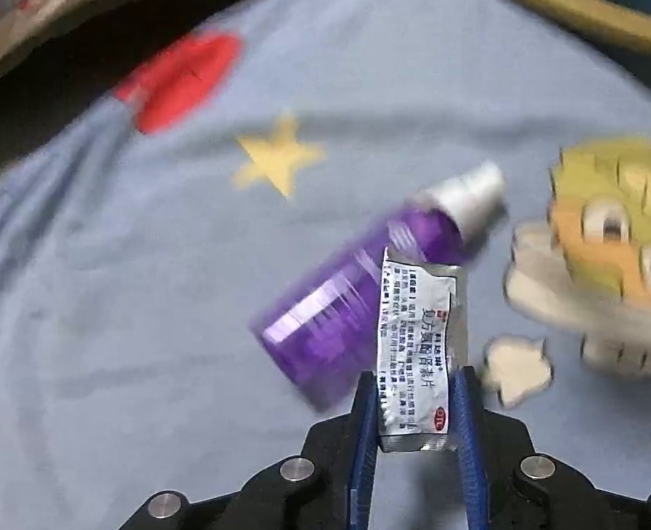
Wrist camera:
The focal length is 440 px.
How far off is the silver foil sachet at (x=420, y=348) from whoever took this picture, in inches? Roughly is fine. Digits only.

5

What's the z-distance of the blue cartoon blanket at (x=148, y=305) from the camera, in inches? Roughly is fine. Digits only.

8

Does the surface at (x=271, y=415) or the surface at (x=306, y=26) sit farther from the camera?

surface at (x=306, y=26)

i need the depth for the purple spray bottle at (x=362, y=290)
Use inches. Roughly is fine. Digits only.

6

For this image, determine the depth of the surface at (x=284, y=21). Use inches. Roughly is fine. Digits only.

11

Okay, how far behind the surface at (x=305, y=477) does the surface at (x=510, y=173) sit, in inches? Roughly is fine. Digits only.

5

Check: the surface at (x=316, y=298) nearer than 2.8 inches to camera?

No

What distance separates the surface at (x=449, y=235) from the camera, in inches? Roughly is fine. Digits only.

7

